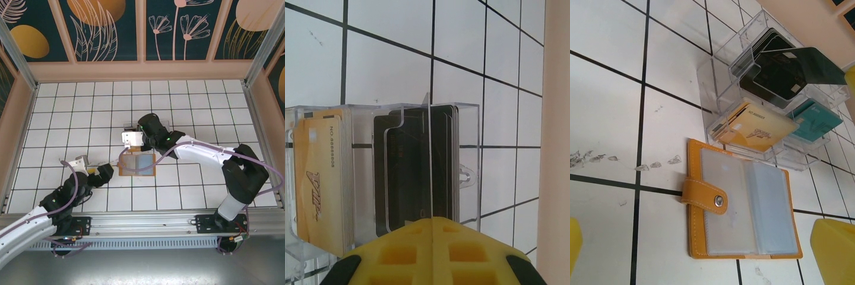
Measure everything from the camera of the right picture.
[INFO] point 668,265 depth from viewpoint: 16.2 cm.
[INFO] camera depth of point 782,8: 61.8 cm.
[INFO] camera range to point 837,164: 49.0 cm.
